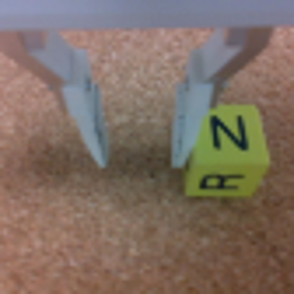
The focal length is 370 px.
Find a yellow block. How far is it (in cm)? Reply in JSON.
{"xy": [229, 155], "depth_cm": 16.4}
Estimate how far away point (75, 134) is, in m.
0.21
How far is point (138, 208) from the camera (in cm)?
18.9
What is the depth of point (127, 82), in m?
0.24
